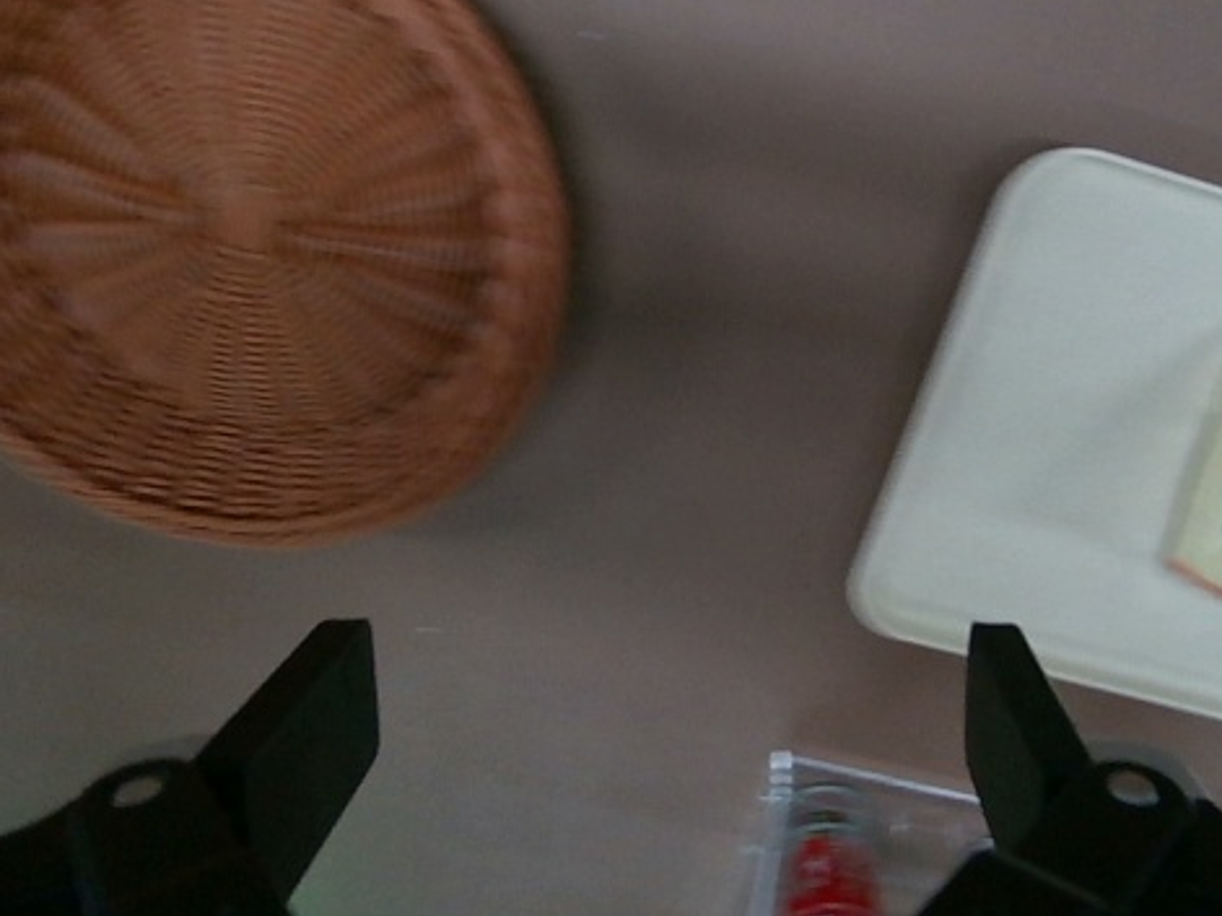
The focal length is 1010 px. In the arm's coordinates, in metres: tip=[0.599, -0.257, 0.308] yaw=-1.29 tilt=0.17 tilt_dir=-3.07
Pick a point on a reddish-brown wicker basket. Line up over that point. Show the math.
Reddish-brown wicker basket: at (242, 227)
Going straight down, the gripper lands at: (747, 204)
Offset right in the picture ≈ -0.224 m
Offset up in the picture ≈ -0.006 m
Picture right, in the arm's axes = (cos(yaw), sin(yaw)) = (cos(-1.29), sin(-1.29)) = (0.277, -0.961)
Picture up, in the arm's axes = (-sin(yaw), cos(yaw)) = (0.961, 0.277)
Move = offset right * picture right + offset up * picture up = -0.224 * (0.277, -0.961) + (-0.006) * (0.961, 0.277) = (-0.068, 0.214) m
Goal = tip + move = (0.599, -0.257) + (-0.068, 0.214) = (0.531, -0.043) m
Length of the move = sqrt((-0.068)^2 + 0.214^2) = 0.225 m
Lined up before moving (within 0.02 m)? 0.225 >= 0.02, so no
